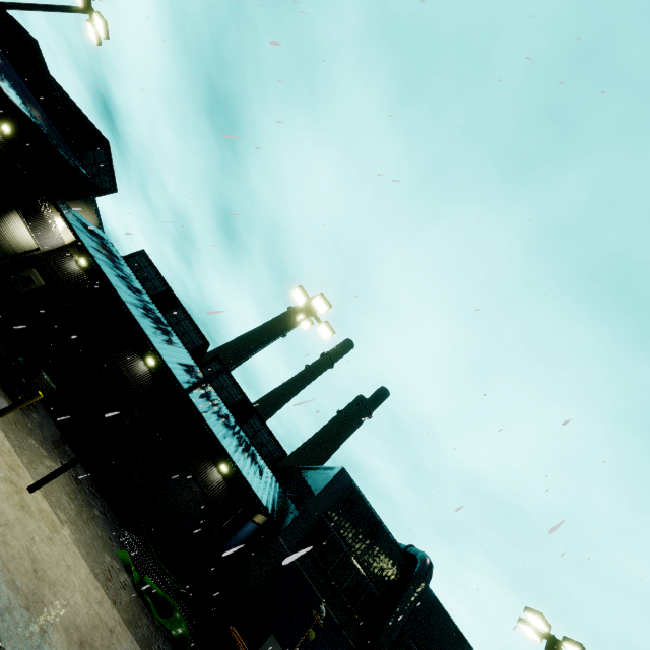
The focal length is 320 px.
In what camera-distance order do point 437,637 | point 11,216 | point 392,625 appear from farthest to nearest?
point 11,216 → point 437,637 → point 392,625

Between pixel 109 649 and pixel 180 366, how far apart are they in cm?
1564

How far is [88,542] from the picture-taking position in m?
10.1

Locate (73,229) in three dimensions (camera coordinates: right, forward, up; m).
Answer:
(-15.01, 19.41, 5.73)

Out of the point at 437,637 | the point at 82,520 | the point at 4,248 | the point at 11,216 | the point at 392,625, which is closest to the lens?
the point at 82,520

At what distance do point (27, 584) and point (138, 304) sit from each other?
18.6 m

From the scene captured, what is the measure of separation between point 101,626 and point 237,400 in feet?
71.0

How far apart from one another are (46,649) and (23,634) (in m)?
0.54

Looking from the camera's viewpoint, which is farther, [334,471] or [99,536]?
[334,471]

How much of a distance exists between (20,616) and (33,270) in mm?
25797

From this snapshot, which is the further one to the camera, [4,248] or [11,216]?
[4,248]

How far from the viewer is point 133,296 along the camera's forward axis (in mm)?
21844

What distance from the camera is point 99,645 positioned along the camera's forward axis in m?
6.55

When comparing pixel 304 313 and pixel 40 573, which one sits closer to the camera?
pixel 40 573

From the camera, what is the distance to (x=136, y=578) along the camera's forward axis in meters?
11.8

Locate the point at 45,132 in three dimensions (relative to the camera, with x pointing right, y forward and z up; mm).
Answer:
(-14824, 17219, 10197)

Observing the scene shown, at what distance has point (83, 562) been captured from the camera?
27.5 feet

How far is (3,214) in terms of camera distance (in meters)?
19.8

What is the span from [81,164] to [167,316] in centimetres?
1252

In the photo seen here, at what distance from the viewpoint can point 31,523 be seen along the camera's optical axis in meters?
7.11

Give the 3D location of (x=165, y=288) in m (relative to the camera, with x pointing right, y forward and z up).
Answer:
(-14.61, 29.69, 3.29)

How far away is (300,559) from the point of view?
16.9 m

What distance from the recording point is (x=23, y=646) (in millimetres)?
4648
